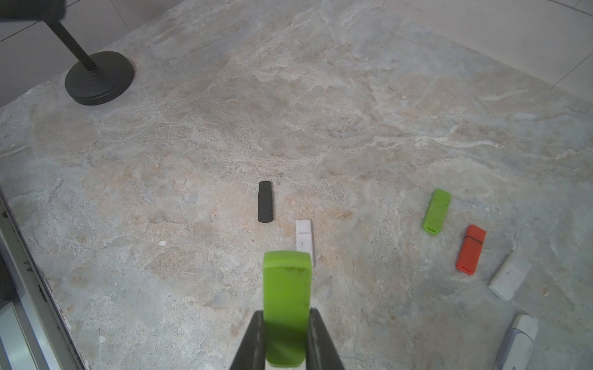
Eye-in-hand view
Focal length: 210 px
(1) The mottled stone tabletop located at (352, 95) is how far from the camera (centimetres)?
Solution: 36.7 cm
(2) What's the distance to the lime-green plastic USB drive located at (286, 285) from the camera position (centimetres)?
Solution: 8.3 cm
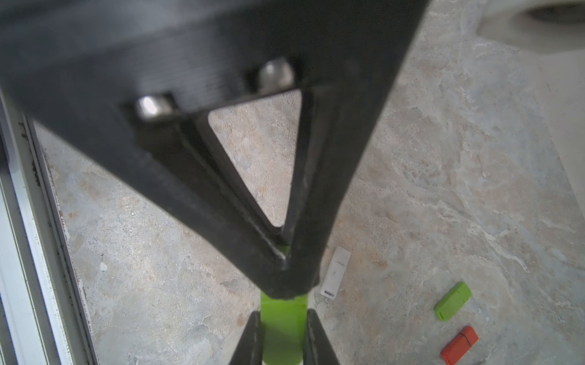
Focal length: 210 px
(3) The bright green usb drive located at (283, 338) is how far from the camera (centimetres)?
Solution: 8.0 cm
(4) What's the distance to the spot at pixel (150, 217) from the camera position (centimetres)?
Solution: 22.1 cm
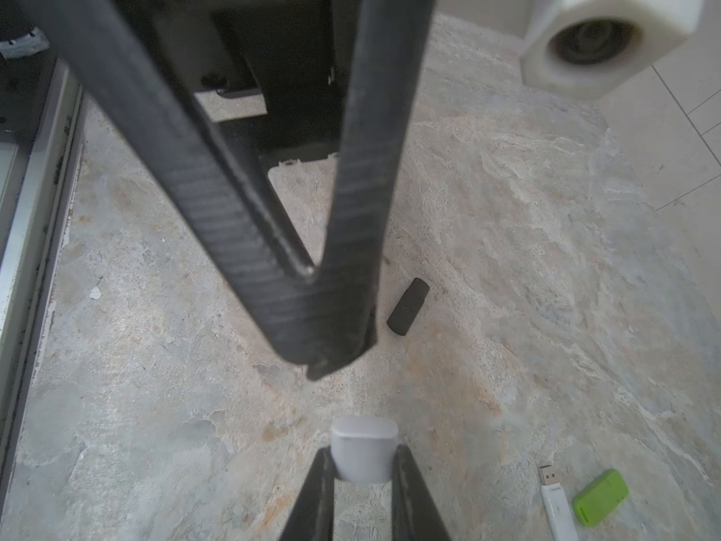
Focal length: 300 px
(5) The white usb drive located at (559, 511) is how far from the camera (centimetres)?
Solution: 23.1 cm
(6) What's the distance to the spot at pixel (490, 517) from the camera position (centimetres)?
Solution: 21.7 cm
